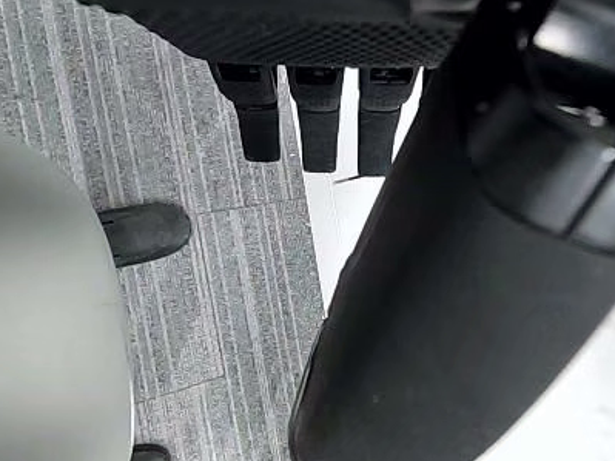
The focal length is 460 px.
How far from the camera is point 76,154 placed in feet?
1.806

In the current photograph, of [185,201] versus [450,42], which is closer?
[450,42]

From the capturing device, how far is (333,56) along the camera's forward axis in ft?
0.273

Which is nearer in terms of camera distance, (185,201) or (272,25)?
(272,25)

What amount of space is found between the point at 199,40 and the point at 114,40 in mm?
559

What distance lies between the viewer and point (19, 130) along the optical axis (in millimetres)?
531

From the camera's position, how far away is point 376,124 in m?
0.136

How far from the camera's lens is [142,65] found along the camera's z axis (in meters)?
0.572

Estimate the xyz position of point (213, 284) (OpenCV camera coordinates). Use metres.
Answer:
(-0.119, 0.068, 0.606)

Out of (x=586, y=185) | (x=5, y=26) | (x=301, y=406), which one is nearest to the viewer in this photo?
(x=586, y=185)

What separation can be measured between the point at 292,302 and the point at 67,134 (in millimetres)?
344

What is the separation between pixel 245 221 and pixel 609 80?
0.588m

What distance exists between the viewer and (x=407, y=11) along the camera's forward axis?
2.09 inches

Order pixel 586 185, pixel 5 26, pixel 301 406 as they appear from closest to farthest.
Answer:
1. pixel 586 185
2. pixel 301 406
3. pixel 5 26

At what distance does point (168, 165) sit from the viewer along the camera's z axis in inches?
23.01

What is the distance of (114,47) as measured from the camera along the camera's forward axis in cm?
56.2

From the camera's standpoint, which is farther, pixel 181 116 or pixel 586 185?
pixel 181 116

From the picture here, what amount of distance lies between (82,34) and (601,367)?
0.607 m

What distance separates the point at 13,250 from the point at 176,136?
50.5 centimetres

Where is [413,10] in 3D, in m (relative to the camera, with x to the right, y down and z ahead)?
(0.013, -0.026, 0.052)

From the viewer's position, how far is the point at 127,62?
0.567 m

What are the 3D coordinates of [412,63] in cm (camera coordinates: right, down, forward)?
(2.0, -3.1, 8.4)

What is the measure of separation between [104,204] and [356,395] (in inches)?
22.09
